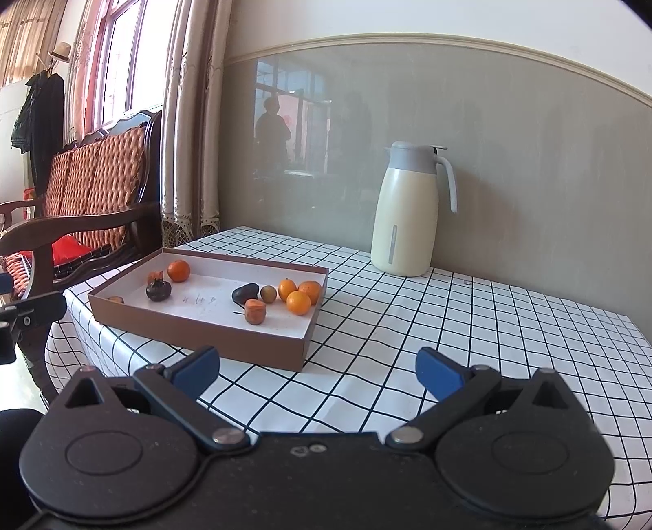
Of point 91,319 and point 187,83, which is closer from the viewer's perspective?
point 91,319

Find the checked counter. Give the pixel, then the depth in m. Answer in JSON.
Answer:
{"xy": [448, 326], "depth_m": 0.448}

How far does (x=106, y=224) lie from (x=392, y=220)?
817 mm

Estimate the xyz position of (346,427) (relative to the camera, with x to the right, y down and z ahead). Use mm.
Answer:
(26, 144, 265)

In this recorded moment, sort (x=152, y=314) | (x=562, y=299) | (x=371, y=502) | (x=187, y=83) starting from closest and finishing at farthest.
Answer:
(x=371, y=502)
(x=152, y=314)
(x=562, y=299)
(x=187, y=83)

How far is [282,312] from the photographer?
17.97 inches

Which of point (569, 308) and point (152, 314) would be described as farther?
point (569, 308)

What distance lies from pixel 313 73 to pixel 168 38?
58.8cm

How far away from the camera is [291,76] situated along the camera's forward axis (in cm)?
72.4

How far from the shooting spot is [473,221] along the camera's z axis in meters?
0.636

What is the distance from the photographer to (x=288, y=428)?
0.853ft

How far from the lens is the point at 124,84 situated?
122.0 cm

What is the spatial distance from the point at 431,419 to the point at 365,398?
0.857 ft

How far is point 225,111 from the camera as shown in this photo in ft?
2.805

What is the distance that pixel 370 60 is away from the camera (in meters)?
0.618

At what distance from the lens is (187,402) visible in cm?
6.7

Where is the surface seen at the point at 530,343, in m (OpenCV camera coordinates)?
(0.344, 0.108, 0.399)

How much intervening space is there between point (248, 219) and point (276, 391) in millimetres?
718
